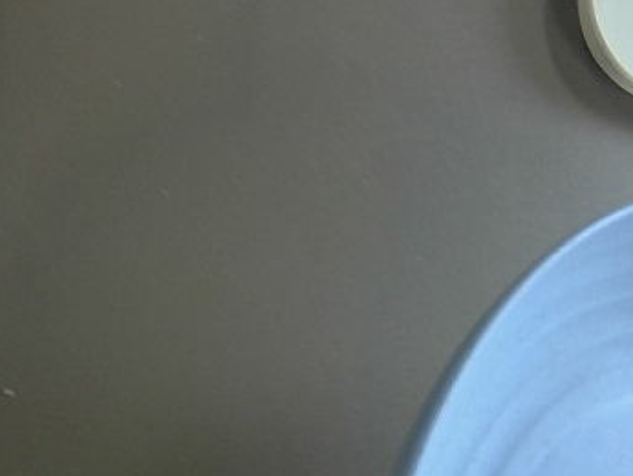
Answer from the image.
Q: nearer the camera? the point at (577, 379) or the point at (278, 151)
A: The point at (577, 379).
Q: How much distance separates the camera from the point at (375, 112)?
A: 269 millimetres.
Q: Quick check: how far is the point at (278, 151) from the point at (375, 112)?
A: 36 millimetres.
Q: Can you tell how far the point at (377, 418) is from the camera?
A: 254 millimetres.
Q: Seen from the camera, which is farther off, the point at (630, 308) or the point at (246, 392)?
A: The point at (246, 392).
